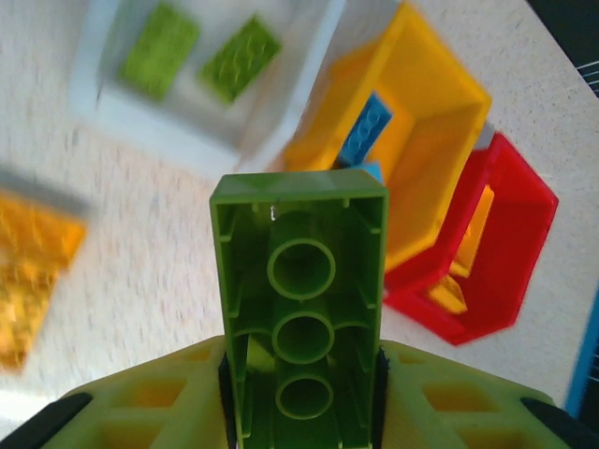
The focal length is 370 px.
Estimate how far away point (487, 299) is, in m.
0.367
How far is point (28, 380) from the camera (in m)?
0.233
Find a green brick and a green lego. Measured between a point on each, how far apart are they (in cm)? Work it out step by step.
Green brick: at (300, 238), depth: about 7.3 cm
Green lego: at (250, 50), depth: about 26.5 cm
Offset across the image: about 13.4 cm
Depth offset = 26.5 - 7.3 = 19.2 cm
Distance = sqrt(offset across the image^2 + depth offset^2) = sqrt(13.4^2 + 19.2^2) = 23.4 cm
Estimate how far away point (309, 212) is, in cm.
8.4
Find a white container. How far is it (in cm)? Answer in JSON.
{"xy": [275, 98], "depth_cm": 25.2}
